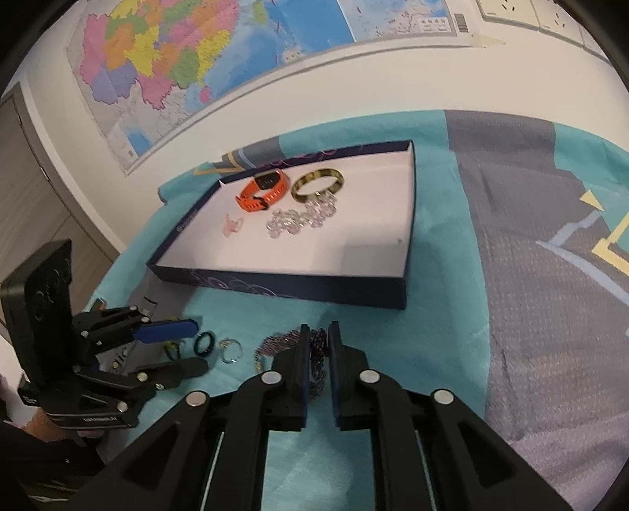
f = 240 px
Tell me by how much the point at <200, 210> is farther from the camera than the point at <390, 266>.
0.163 metres
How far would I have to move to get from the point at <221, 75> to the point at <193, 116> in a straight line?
0.117 metres
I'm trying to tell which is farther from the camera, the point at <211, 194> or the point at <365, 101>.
the point at <211, 194>
